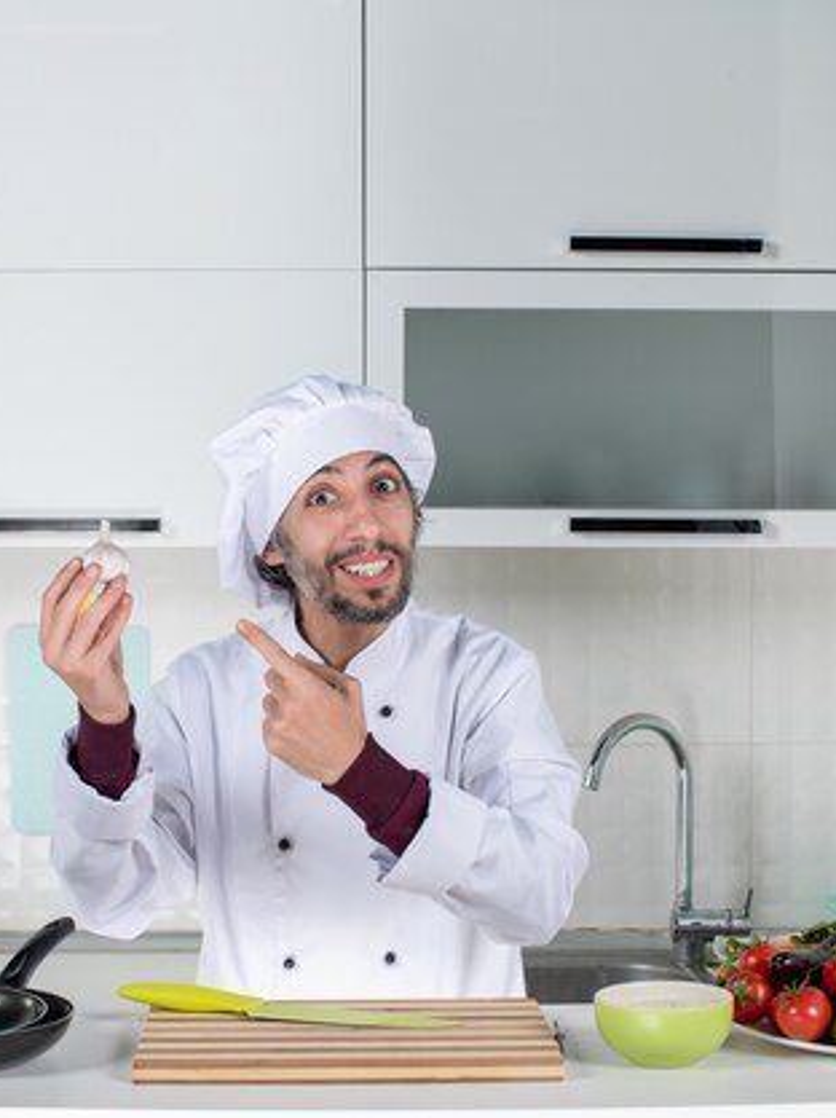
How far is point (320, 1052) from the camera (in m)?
1.921
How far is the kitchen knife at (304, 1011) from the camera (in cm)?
203.5
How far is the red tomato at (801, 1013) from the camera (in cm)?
196.0
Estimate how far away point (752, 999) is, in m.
2.025
